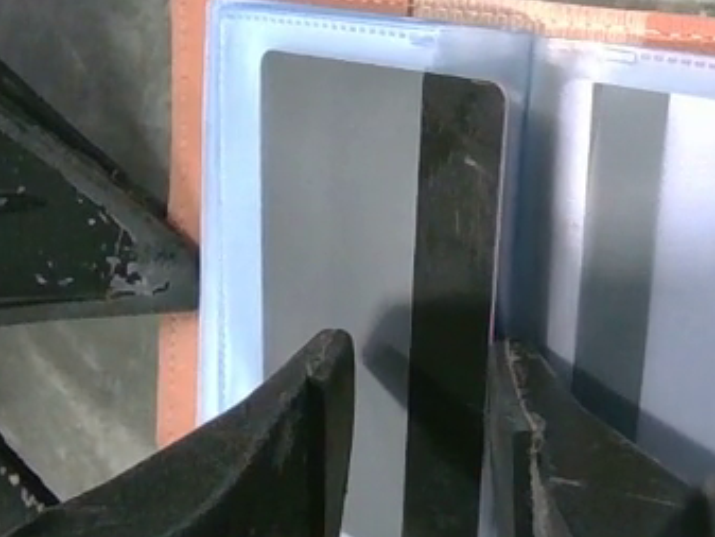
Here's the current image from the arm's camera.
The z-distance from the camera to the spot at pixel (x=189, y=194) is 197 millimeters.
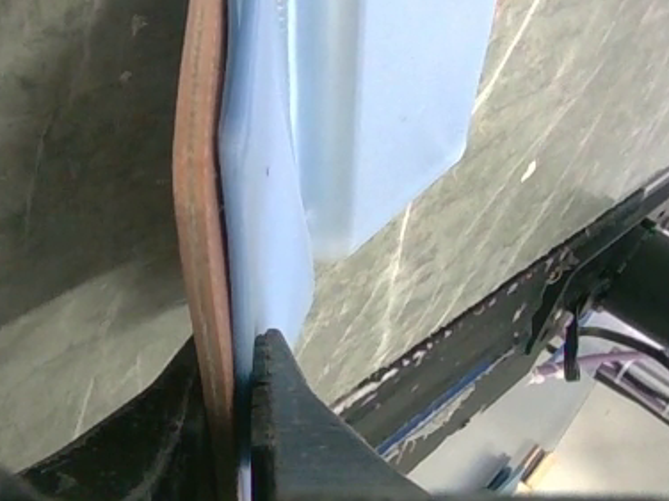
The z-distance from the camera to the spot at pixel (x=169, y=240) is 163 millimeters.
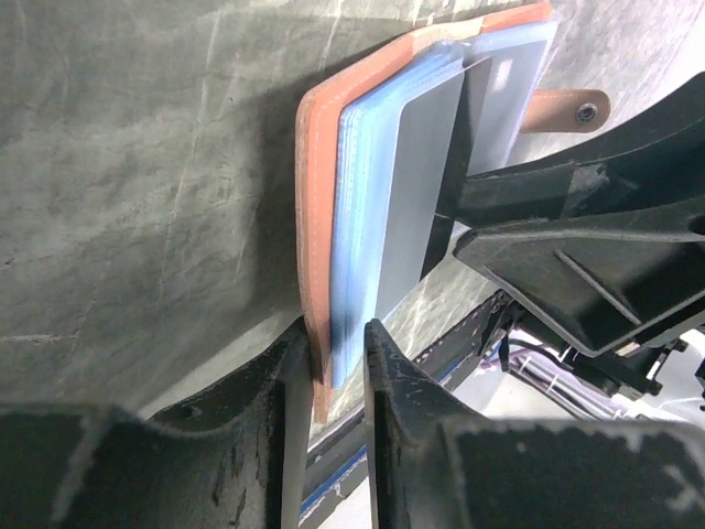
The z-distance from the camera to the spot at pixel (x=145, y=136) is 89 millimeters.
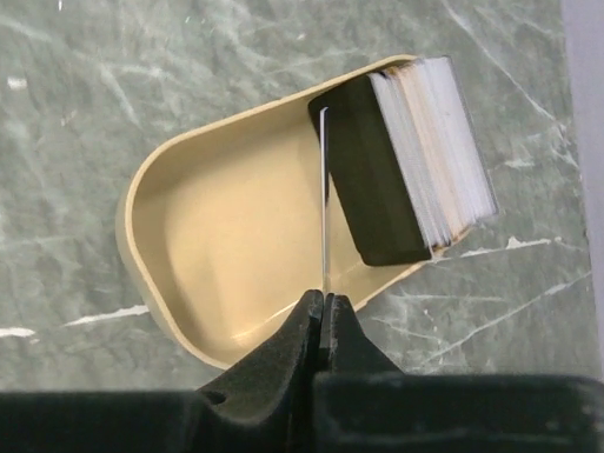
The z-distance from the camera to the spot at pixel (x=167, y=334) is 233 millimeters.
